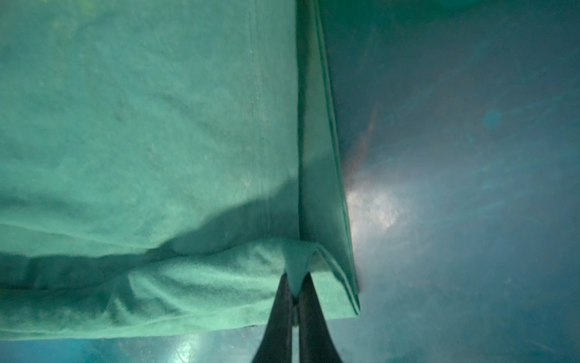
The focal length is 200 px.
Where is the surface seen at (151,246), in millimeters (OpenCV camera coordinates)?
(-89, 44, 130)

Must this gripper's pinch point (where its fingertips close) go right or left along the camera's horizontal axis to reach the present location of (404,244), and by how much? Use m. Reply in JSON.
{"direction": "right", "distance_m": 0.068}

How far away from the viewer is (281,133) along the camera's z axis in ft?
0.336

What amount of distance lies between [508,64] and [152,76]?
0.157 m

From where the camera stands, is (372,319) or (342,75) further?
(372,319)

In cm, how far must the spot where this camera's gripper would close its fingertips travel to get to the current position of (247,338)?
11.2

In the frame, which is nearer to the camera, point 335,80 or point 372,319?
point 335,80

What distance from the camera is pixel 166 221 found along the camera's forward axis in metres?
0.122

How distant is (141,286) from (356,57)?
0.181 meters

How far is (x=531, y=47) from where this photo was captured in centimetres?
8.2

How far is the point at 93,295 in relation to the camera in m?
0.149

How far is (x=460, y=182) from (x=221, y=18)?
5.25 inches

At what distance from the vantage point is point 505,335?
12.8cm

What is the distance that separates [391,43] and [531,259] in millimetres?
131

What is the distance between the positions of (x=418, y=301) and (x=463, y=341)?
0.142 ft

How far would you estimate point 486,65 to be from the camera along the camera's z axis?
0.086m

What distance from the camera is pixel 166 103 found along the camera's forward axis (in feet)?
0.326

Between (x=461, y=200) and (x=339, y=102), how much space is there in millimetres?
79

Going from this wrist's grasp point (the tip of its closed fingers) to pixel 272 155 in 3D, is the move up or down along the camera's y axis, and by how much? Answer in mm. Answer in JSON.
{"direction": "up", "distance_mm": 58}

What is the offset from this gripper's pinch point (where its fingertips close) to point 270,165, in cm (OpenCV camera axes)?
(-0.9, -5.3, 1.3)

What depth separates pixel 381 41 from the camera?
0.292 feet

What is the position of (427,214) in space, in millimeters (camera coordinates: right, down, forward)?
(75, 22, 111)

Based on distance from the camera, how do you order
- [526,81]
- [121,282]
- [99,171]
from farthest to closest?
[121,282]
[99,171]
[526,81]

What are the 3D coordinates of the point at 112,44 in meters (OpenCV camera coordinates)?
(-0.084, -0.056, 0.096)

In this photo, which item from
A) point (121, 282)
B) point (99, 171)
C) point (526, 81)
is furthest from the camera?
point (121, 282)

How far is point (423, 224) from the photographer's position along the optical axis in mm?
113

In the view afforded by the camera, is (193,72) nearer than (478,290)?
Yes
